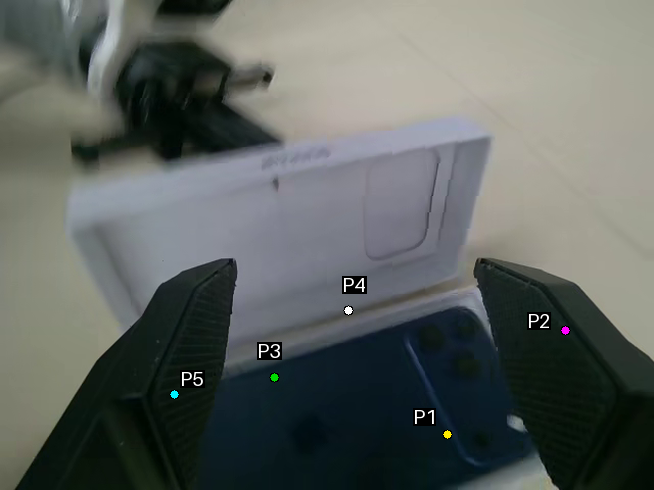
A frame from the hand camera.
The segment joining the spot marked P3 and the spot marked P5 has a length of 0.139 m.
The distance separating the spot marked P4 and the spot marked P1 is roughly 0.076 m.
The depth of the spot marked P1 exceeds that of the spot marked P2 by 0.115 m.
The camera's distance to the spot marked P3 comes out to 0.196 m.
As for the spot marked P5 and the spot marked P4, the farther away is the spot marked P4.
